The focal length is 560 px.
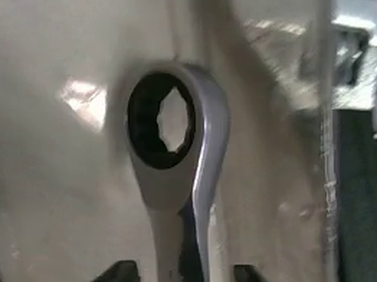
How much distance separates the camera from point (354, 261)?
6.46 inches

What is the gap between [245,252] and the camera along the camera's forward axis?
193mm

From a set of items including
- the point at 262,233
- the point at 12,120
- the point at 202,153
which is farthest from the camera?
the point at 262,233

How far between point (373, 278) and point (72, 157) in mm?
97

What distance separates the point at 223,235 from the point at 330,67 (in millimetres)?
70

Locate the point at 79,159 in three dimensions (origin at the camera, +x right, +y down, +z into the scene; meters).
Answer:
(-0.032, 0.006, 0.167)

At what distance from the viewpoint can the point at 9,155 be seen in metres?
0.16

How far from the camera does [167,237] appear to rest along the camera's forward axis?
13.7 centimetres

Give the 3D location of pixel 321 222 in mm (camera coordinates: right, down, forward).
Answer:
(38, 23, 158)

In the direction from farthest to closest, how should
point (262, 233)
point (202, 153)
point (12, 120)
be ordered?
point (262, 233) > point (12, 120) > point (202, 153)

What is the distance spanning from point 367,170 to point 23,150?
0.329 feet

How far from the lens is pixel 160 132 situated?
0.15 meters

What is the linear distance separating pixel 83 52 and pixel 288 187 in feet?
0.23

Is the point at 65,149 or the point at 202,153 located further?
the point at 65,149

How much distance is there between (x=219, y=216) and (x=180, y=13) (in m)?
0.07

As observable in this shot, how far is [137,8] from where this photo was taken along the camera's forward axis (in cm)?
16.2

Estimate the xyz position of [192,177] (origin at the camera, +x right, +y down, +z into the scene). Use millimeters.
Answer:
(1, 9, 133)

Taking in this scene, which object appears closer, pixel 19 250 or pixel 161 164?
pixel 161 164

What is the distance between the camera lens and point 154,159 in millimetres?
141

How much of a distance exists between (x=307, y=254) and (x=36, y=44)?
9.6cm

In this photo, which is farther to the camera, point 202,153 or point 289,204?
point 289,204

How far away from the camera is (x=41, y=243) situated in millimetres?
169

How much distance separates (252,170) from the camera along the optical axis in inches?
7.23
